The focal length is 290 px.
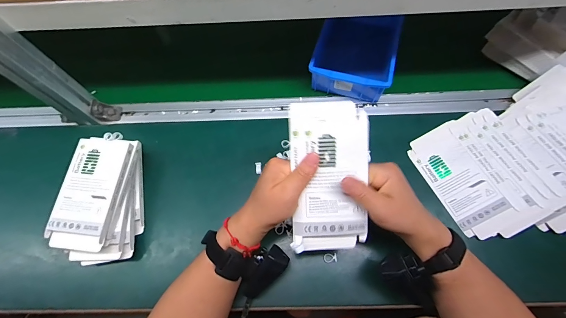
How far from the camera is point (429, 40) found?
538 mm

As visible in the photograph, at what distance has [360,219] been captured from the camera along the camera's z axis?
332 mm

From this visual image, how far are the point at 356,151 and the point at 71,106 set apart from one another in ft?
1.47

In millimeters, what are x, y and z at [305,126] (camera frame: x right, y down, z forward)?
(26, -37, 320)

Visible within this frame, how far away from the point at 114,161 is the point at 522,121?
60.7 centimetres

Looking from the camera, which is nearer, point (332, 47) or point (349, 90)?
point (349, 90)

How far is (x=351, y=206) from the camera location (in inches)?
13.01

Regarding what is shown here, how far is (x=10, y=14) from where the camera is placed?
1.154 ft

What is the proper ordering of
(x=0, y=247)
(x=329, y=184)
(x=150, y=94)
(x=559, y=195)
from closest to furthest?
(x=329, y=184) → (x=559, y=195) → (x=0, y=247) → (x=150, y=94)

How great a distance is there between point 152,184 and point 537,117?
1.976 feet

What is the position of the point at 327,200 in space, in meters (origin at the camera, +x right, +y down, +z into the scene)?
(0.051, 0.047, 0.330)

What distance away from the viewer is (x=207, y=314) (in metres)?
0.33

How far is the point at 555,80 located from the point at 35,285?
837 millimetres

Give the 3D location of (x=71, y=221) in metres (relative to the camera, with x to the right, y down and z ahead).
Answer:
(-0.280, 0.083, 0.379)

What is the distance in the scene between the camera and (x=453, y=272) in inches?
12.91

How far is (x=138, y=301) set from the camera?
0.41 metres

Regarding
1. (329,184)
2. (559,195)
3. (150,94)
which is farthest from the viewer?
(150,94)

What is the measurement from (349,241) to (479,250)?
22.2cm

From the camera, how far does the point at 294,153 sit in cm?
32.6

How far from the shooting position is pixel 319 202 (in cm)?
33.0

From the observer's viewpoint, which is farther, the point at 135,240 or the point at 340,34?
the point at 340,34

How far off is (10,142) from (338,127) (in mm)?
568

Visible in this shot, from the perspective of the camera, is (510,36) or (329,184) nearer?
(329,184)
